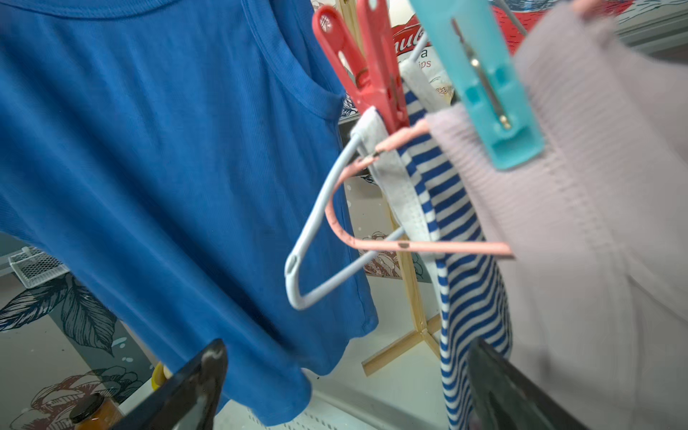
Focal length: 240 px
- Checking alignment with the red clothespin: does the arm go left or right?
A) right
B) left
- A) right
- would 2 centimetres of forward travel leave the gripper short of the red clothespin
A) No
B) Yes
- B) Yes
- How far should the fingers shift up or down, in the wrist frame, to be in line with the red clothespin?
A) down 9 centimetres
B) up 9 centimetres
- B) up 9 centimetres
